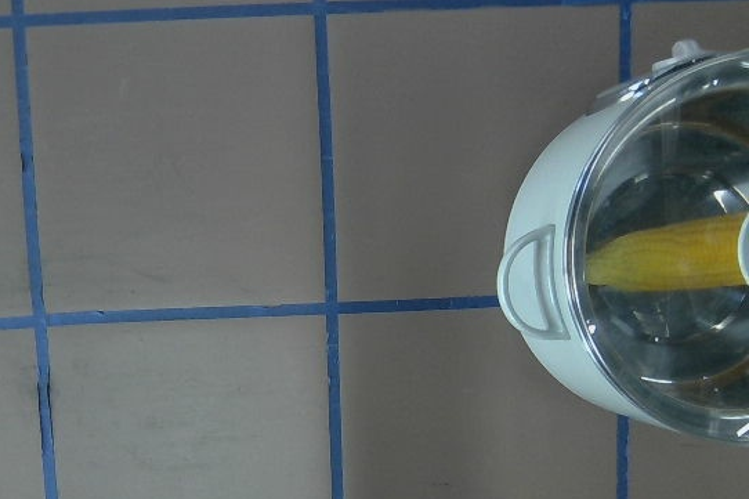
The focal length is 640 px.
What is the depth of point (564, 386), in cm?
53.2
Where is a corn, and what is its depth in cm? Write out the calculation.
Location: (688, 255)
Opposite edges: (664, 227), (669, 288)
Size in pixels = √((669 − 664)² + (288 − 227)²) = 61 px
True size ≈ 4.3 cm
Distance = focal length × true size ÷ size in pixels = 640 × 4.3 ÷ 61 = 45.1 cm
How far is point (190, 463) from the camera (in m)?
0.536
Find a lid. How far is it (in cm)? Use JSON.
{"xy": [658, 237], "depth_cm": 44.0}
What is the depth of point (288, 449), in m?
0.535
